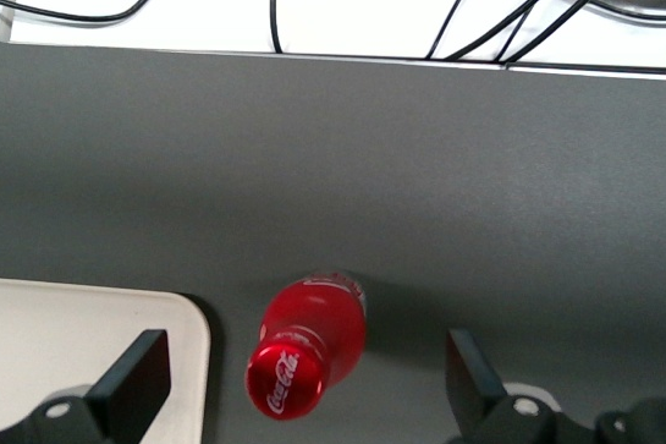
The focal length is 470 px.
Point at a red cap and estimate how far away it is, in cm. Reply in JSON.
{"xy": [286, 371], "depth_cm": 15.7}
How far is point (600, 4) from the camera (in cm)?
35.3
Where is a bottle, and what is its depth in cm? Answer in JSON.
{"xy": [314, 325], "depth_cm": 18.5}
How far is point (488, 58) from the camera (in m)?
0.36
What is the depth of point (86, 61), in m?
0.37
